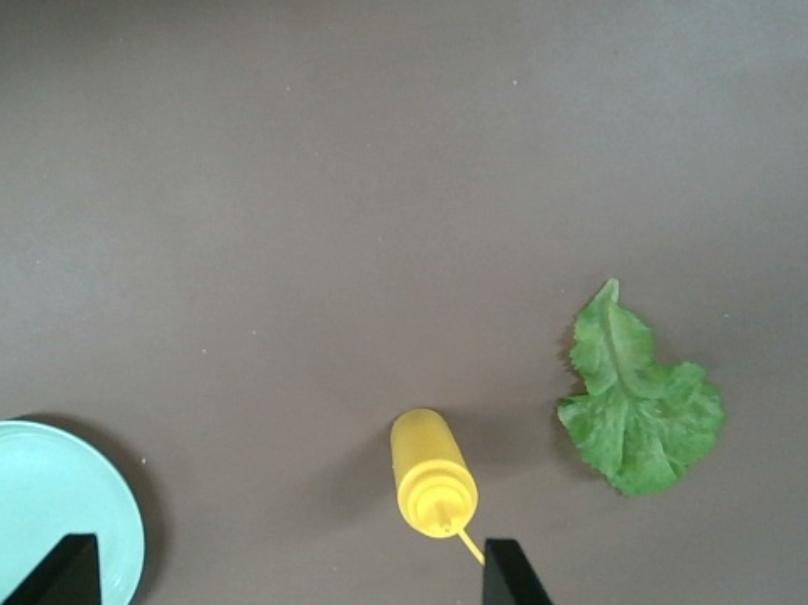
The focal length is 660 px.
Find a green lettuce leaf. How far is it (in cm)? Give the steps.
Location: (636, 406)
Endpoints: (573, 343), (691, 464)
Apparent span = √((691 - 573)² + (464 - 343)²) = 169 px
Physical span ≈ 13.6 cm
Distance = focal length × physical span / apparent span = 660 × 13.6 / 169 = 53.1 cm
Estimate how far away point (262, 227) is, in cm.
51.2
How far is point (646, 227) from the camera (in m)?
0.502
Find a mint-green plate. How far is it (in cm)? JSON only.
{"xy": [22, 521], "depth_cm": 53.9}
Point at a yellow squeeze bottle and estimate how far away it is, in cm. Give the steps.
Location: (435, 474)
Endpoints: (395, 493), (476, 483)
Apparent span = √((476 - 395)² + (493 - 483)²) = 82 px
Physical span ≈ 4.8 cm
Distance = focal length × physical span / apparent span = 660 × 4.8 / 82 = 38.6 cm
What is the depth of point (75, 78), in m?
0.503
